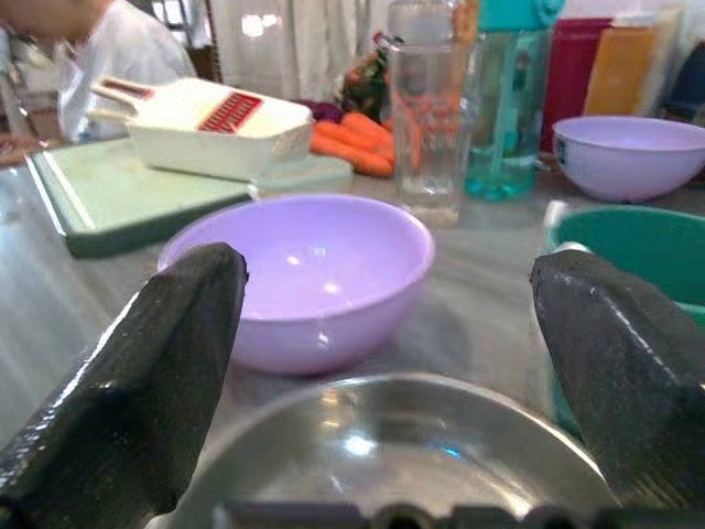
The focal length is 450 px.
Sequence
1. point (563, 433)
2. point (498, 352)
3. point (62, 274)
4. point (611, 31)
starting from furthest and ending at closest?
point (611, 31), point (62, 274), point (498, 352), point (563, 433)

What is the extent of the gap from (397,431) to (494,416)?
1.53 inches

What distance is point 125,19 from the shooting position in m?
0.885

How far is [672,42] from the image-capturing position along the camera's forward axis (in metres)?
0.467

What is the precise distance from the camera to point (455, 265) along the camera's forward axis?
0.342 metres

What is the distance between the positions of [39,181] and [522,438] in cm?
58.2

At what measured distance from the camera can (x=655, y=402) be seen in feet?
0.197

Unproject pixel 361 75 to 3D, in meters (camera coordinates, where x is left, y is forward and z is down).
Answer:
(-0.010, 0.665, -0.279)

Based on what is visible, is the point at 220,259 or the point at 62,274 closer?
the point at 220,259

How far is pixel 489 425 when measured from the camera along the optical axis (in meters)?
0.175

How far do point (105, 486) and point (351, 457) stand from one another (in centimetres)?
13.5

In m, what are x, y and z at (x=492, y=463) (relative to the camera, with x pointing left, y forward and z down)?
(-0.053, 0.170, 0.077)

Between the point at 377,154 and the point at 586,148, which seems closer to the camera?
the point at 586,148

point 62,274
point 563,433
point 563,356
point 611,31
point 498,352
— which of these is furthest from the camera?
point 611,31

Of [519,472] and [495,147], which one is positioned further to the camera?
[495,147]

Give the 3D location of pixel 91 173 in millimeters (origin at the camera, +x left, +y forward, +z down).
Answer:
(314, 526, -105)

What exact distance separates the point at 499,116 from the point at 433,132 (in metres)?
0.087

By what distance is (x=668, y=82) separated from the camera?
49.4 centimetres

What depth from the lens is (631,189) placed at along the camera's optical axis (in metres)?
0.404

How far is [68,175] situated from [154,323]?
1.858 ft

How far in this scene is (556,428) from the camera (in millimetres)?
162

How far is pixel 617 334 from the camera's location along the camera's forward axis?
0.067 m

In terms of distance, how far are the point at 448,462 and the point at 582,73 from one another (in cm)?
50.4
